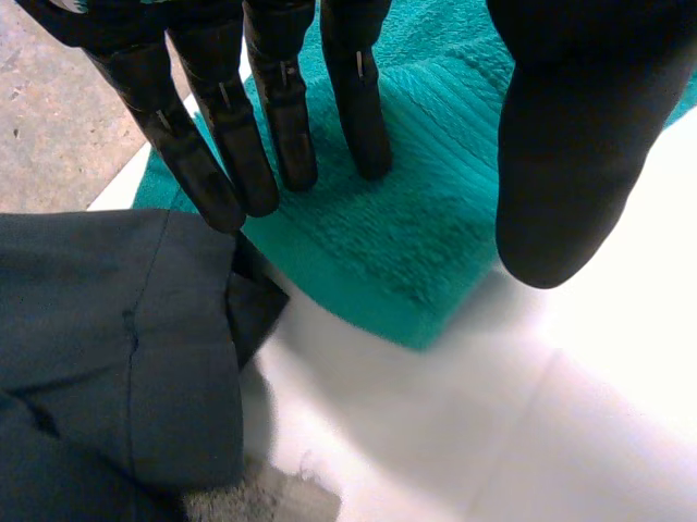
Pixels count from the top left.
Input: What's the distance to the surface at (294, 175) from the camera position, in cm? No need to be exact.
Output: The depth is 15 centimetres.
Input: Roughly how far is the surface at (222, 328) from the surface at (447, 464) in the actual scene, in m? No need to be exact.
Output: It's about 0.09 metres.
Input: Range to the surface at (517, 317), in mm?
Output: Looks like 129 millimetres.
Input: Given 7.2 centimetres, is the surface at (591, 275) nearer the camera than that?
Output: no
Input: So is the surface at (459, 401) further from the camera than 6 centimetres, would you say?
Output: yes
